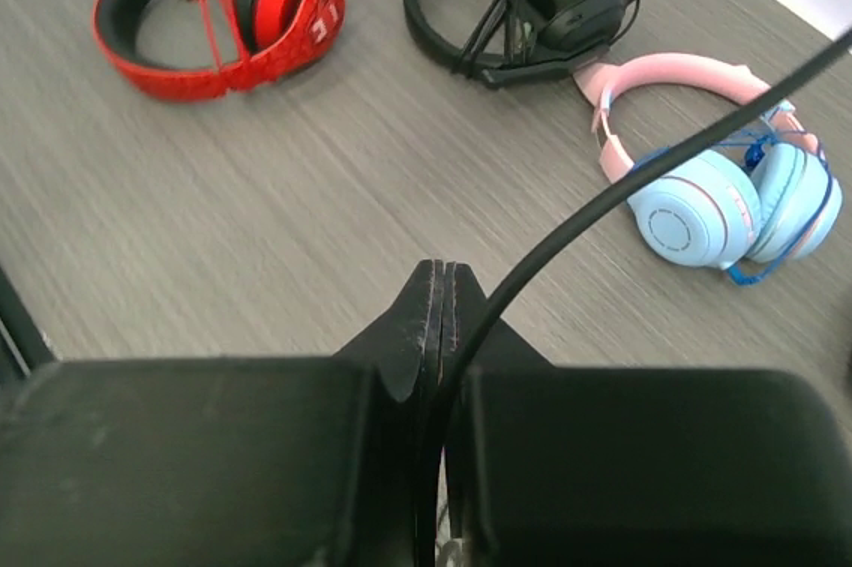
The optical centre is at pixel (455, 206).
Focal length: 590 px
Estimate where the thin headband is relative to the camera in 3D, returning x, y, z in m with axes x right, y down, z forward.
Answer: 0.122, -0.103, 0.493
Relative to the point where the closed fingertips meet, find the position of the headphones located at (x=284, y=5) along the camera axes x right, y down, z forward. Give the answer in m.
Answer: -0.123, -0.166, 0.281
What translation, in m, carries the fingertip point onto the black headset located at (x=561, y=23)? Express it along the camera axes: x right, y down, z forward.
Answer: 0.088, -0.164, 0.319
